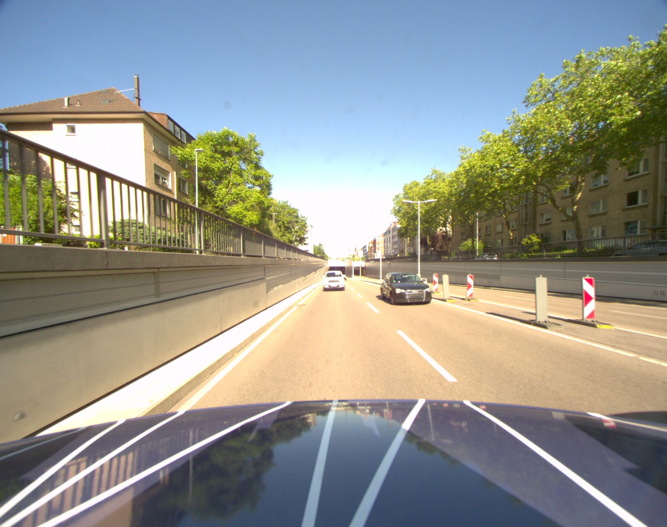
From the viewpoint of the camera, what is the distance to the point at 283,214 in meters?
50.9

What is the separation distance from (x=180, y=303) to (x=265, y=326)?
128 inches

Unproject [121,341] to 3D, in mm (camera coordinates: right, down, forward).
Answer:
(-2621, 973, 3154)

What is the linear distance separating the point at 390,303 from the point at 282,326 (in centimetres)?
574

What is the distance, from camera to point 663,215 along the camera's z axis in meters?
21.7

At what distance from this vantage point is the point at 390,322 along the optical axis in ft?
26.7

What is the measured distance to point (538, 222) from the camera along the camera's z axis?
115 feet

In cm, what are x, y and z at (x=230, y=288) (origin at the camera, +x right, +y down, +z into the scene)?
(-262, 65, 651)

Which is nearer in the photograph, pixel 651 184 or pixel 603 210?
pixel 651 184

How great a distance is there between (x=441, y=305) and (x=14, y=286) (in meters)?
12.0

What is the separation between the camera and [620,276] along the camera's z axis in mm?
12514

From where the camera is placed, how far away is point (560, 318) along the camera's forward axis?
8.33 m

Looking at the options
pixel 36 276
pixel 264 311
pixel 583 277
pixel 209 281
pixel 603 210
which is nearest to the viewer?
pixel 36 276

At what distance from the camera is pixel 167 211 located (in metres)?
4.64

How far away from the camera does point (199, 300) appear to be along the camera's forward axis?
5.08 meters

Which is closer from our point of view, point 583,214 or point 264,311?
point 264,311

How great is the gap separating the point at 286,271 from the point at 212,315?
28.6 feet

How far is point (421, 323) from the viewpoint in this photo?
7.81 metres

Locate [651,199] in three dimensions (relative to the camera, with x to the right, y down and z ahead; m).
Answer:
(28.05, -5.60, 22.47)

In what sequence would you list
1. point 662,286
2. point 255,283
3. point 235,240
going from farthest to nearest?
point 662,286, point 255,283, point 235,240

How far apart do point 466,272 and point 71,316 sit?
2997cm

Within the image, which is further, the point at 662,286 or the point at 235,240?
the point at 662,286

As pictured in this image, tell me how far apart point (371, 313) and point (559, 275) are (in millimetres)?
14135
